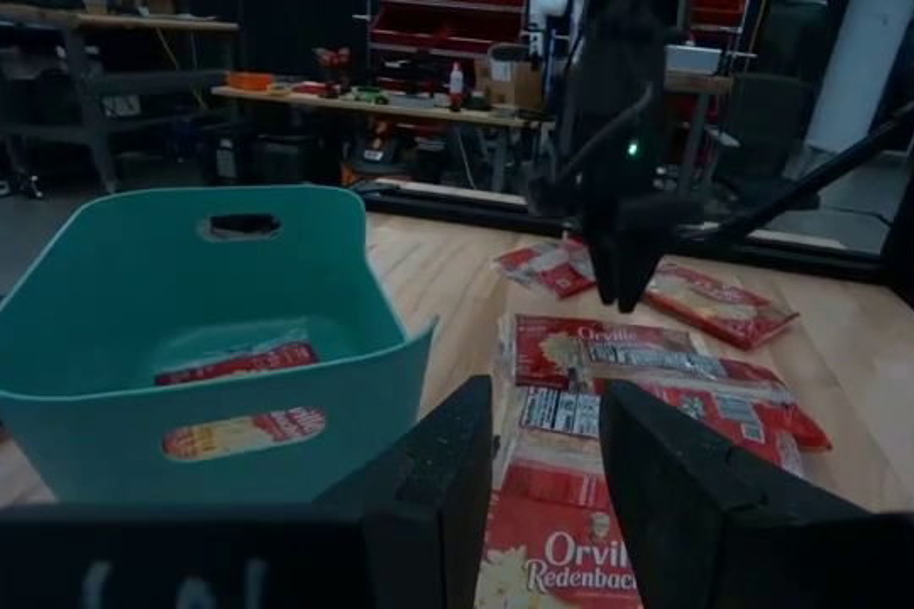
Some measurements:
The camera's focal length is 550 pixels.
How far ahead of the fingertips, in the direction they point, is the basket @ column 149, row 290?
0.288 m

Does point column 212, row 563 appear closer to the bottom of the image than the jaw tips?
yes

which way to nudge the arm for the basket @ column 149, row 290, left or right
left

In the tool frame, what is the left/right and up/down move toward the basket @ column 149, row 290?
0.275 m to the left; 0.069 m down

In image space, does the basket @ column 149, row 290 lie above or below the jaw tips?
above

